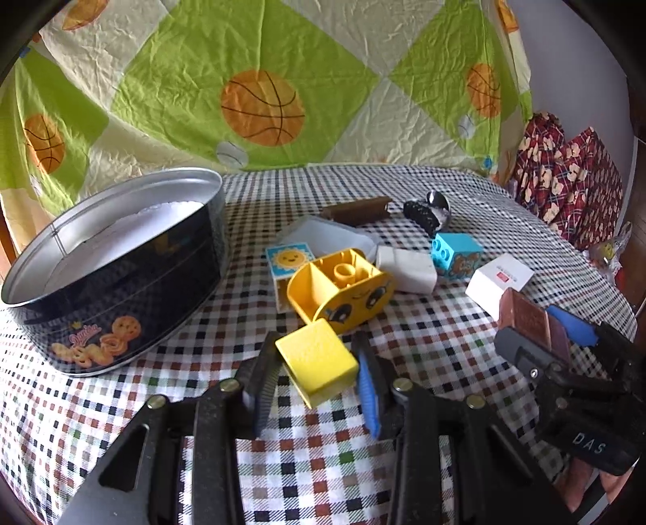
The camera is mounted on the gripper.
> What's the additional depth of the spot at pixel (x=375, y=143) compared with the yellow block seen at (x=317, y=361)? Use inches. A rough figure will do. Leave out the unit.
15
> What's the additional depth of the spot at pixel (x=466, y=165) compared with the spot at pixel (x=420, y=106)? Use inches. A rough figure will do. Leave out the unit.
4
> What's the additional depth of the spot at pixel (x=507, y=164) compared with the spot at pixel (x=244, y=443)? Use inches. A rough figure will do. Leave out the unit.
18
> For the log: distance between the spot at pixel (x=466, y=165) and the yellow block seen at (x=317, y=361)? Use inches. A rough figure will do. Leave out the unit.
26
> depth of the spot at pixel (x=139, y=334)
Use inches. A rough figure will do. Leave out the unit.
5
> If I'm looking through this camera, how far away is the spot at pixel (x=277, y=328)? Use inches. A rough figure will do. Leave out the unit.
6
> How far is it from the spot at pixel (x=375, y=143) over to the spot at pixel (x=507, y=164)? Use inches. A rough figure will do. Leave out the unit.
20
